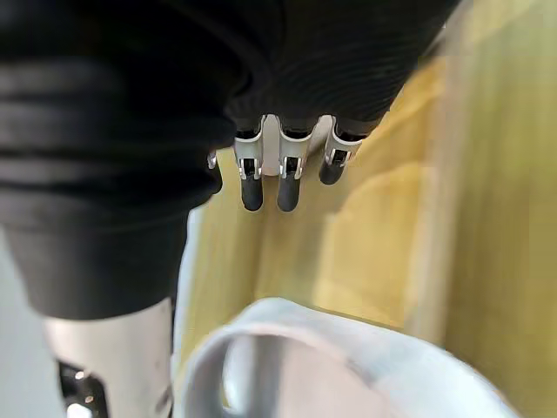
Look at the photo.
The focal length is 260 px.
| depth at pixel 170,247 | 51 mm |
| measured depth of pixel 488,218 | 127 mm |
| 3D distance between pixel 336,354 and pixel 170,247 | 83 mm |
